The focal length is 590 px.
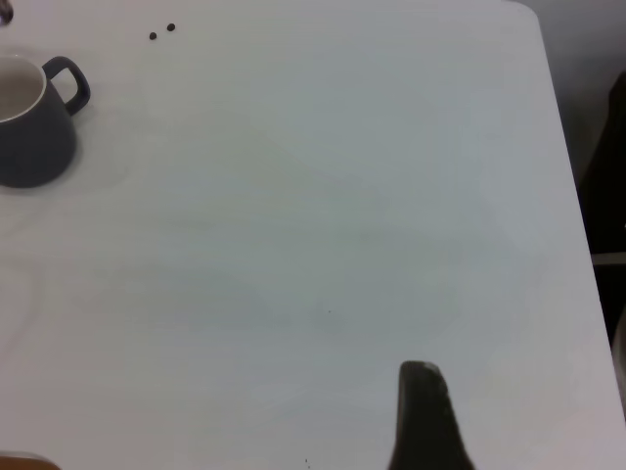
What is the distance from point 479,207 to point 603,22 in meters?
0.404

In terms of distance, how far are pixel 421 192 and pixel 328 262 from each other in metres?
0.116

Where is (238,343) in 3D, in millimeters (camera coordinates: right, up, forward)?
(-55, -82, 475)

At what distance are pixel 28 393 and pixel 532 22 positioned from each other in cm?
63.0

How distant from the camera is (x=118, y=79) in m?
0.608

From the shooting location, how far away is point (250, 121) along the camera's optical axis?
58.9cm

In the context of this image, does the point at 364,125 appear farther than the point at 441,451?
Yes

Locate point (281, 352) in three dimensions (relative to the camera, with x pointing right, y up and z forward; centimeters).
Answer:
(-2.1, -8.9, 47.3)

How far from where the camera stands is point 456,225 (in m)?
0.538

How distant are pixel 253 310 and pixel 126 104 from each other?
0.257 meters

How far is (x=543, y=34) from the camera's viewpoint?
2.610 feet

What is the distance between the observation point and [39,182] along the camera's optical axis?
0.538 meters

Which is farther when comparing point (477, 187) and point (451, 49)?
point (451, 49)

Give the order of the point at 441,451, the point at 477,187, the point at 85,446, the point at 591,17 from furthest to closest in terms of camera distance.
the point at 591,17, the point at 477,187, the point at 85,446, the point at 441,451

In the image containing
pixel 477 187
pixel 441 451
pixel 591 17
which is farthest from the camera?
pixel 591 17

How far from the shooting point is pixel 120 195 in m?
0.540

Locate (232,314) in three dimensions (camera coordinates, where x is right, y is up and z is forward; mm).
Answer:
(-62, -61, 487)

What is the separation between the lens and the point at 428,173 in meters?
0.565

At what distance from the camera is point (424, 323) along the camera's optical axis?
1.608ft

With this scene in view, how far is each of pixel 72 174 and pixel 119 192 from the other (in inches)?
1.90

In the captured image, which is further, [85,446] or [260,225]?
[260,225]

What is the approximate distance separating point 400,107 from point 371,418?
12.38 inches

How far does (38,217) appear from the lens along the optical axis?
0.525 meters
